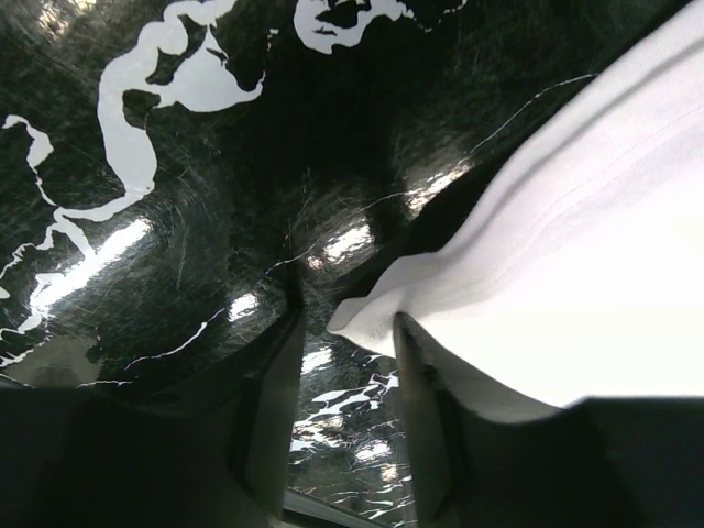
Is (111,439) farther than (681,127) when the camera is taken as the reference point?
No

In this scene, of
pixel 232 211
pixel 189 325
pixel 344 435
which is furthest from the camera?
pixel 344 435

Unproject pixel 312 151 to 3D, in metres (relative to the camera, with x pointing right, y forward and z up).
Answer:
(-0.010, 0.107, 0.029)

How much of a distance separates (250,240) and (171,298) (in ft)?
0.122

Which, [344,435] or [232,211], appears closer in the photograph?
[232,211]

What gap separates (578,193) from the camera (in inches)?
4.65

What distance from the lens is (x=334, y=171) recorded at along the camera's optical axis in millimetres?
111

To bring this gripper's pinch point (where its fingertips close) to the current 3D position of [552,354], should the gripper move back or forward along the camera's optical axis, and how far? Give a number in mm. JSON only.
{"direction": "forward", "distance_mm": 27}

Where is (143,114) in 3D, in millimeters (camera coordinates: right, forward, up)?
(-48, 97, 35)

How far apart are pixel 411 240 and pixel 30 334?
13.3 cm

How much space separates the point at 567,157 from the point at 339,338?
96mm

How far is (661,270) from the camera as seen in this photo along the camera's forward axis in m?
0.142

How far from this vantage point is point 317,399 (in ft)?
0.624

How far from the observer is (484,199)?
0.120 meters

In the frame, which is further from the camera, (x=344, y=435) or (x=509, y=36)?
(x=344, y=435)

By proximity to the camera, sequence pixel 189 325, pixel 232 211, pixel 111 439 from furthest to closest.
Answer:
pixel 189 325 → pixel 232 211 → pixel 111 439

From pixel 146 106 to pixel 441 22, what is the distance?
0.067m

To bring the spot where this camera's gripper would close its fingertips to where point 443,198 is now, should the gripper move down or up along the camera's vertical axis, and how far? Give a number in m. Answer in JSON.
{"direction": "up", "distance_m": 0.039}

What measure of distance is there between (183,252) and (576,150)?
0.112 m

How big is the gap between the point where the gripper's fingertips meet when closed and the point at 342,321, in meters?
0.003

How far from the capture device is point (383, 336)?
0.159 meters

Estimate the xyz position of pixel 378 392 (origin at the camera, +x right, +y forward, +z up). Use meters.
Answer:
(0.011, 0.190, -0.055)

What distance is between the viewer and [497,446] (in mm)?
47

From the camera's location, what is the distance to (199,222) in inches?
4.71

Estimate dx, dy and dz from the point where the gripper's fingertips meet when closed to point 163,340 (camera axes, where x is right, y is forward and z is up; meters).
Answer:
(-0.066, 0.004, -0.007)

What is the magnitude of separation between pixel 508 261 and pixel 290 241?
68mm

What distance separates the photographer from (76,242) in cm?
12.0
